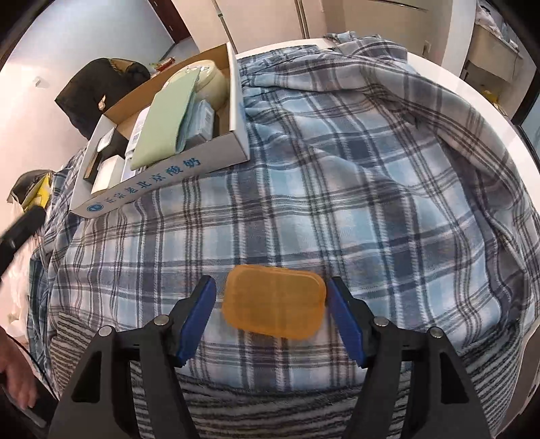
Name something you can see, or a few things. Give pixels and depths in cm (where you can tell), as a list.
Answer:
- box (162, 182): 17.1 cm
- round white table (473, 98)
- blue plaid cloth (371, 189): 12.9 cm
- orange plastic case (274, 304): 11.7 cm

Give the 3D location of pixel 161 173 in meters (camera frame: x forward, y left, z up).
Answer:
(0.157, 0.093, 0.045)

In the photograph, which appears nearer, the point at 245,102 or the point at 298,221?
the point at 298,221

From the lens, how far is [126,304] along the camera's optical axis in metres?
0.155

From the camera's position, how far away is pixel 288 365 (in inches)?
4.48

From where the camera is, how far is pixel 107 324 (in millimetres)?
154

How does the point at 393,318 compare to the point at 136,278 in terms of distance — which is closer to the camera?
the point at 393,318

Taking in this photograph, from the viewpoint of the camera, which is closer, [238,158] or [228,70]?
[238,158]

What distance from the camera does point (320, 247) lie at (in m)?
0.134

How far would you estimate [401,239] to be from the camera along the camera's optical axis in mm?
121

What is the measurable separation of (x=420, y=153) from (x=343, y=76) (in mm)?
103

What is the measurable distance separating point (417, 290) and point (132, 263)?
24.0 centimetres

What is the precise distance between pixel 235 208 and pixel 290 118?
0.307ft

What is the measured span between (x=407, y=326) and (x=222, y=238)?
0.146 meters

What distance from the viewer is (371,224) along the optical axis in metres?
0.131

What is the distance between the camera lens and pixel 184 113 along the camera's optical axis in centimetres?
13.4

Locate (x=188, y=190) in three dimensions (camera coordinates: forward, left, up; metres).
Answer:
(0.170, 0.070, 0.030)

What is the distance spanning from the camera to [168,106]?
5.81 inches
